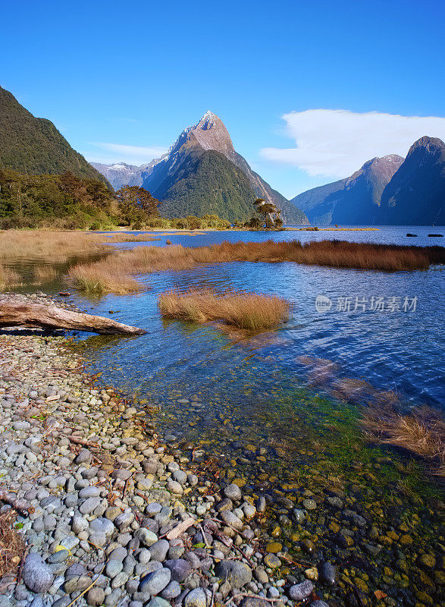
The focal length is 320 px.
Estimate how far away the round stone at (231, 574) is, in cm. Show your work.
Edge pixels: (215, 574), (252, 574)
Physical size ≈ 35.6 cm
Apparent size = 252 - 215 = 37 px
Depth = focal length × physical size / apparent size = 320 × 35.6 / 37 = 307.9 cm
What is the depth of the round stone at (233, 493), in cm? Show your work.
Edge pixels: (223, 492), (241, 492)
Physical size ≈ 23.6 cm
Apparent size = 241 - 223 = 18 px
Depth = focal length × physical size / apparent size = 320 × 23.6 / 18 = 419.6 cm
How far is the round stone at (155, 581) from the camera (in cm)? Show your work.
Edge pixels: (168, 568), (145, 592)
Physical size ≈ 30.1 cm
Apparent size = √((168 - 145)² + (592 - 568)²) = 33 px
Depth = focal length × physical size / apparent size = 320 × 30.1 / 33 = 291.9 cm
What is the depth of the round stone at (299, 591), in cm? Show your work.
Edge pixels: (289, 596), (313, 585)
Physical size ≈ 25.1 cm
Apparent size = √((313 - 289)² + (596 - 585)²) = 26 px
Depth = focal length × physical size / apparent size = 320 × 25.1 / 26 = 308.9 cm
